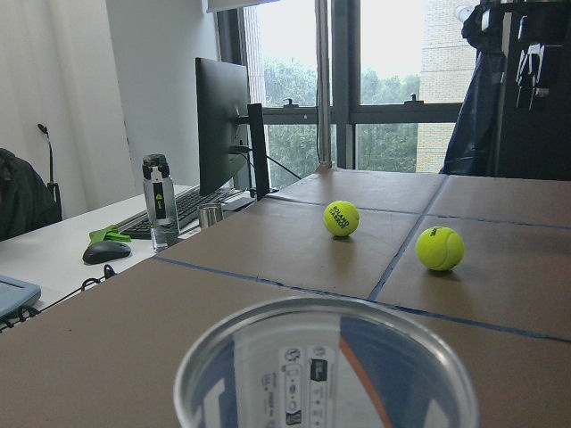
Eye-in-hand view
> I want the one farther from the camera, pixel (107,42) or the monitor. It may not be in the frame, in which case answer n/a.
pixel (107,42)
